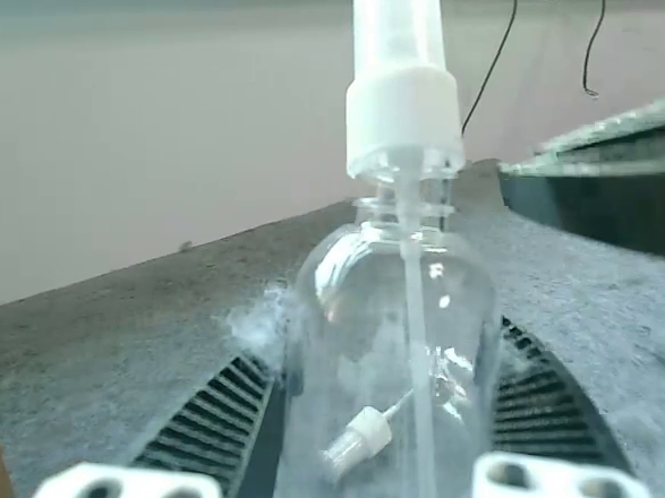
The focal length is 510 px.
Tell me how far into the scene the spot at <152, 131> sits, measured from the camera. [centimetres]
Around 46cm
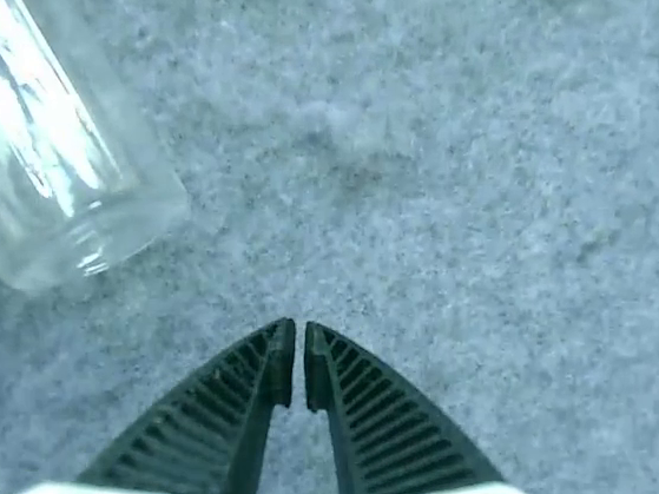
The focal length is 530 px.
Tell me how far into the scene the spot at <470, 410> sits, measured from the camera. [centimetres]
Around 13cm
